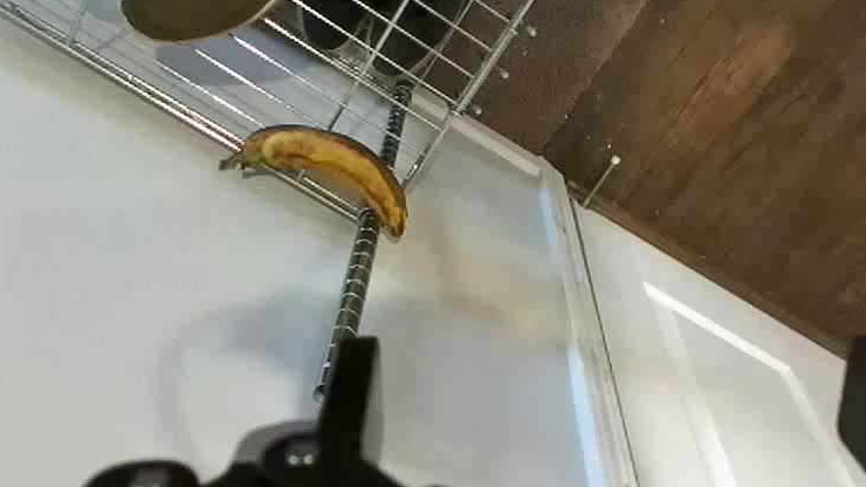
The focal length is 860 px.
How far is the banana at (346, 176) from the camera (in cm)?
79.9
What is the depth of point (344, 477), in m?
0.11
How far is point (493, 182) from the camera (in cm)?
130.8
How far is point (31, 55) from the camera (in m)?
0.84
